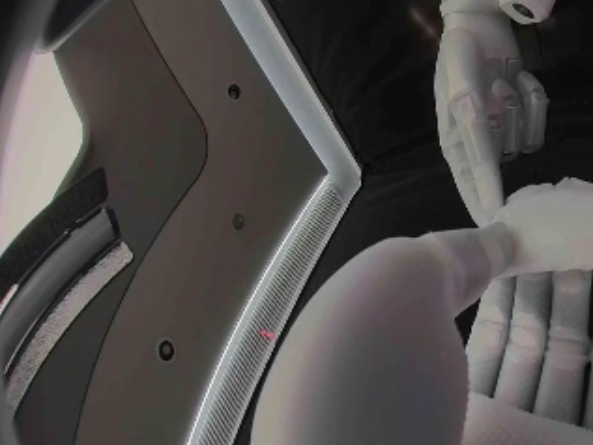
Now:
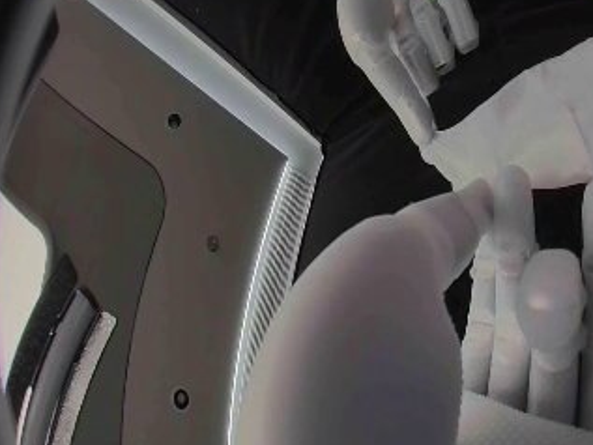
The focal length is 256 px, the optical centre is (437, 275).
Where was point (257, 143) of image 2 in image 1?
[304, 146]
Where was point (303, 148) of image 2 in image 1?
[345, 169]
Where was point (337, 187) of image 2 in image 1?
[368, 219]
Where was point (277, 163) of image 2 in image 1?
[318, 173]
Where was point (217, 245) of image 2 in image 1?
[242, 225]
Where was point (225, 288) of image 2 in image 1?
[238, 267]
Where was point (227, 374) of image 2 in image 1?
[217, 348]
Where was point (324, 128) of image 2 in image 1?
[368, 158]
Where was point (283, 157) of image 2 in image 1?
[324, 170]
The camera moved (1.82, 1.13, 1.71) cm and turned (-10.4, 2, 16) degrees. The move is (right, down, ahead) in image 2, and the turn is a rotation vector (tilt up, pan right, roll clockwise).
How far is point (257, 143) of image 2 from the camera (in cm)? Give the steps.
In image 1: (304, 146)
Lens distortion: too large to triangulate
Estimated depth ≈ 113.3 cm
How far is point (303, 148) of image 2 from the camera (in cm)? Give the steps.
In image 1: (345, 169)
Lens distortion: too large to triangulate
Estimated depth ≈ 136.7 cm
